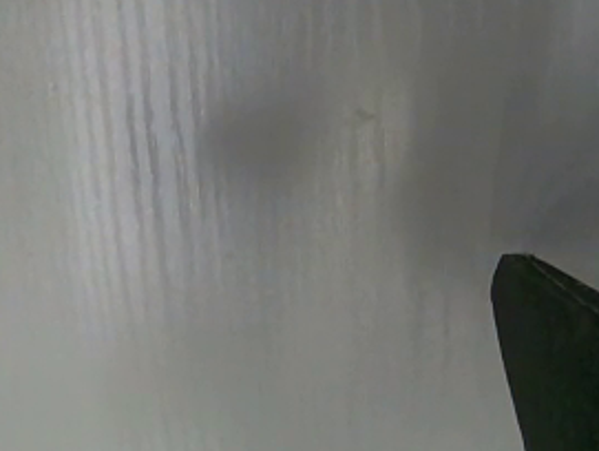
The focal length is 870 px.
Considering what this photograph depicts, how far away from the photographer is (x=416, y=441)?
0.18 meters

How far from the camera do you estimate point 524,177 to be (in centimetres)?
15.2

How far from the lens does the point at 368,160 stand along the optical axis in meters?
0.16

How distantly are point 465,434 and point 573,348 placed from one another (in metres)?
0.06

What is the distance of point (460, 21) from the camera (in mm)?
146

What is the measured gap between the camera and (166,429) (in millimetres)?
201

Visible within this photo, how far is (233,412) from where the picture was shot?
19.2 cm

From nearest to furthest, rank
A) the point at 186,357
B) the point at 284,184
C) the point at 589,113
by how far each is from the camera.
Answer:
the point at 589,113 < the point at 284,184 < the point at 186,357

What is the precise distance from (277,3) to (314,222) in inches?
1.67

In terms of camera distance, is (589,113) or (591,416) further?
(589,113)

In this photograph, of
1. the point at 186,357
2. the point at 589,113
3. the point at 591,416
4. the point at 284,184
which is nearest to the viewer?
the point at 591,416

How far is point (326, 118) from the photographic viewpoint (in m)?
0.16

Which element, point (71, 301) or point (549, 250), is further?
point (71, 301)

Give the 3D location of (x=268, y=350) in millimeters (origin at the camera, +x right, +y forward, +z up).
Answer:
(-7, 183, -26)

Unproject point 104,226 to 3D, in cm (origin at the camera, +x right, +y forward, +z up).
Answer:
(-4.2, 18.6, 0.0)

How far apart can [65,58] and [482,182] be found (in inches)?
3.43

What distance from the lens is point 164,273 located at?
0.18 meters

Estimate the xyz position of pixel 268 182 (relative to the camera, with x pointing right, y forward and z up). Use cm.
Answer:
(-0.6, 16.9, 0.9)

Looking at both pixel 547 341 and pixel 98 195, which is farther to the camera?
pixel 98 195

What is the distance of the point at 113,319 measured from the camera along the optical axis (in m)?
0.19

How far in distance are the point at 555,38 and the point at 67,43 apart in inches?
3.74

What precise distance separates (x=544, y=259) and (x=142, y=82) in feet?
0.27
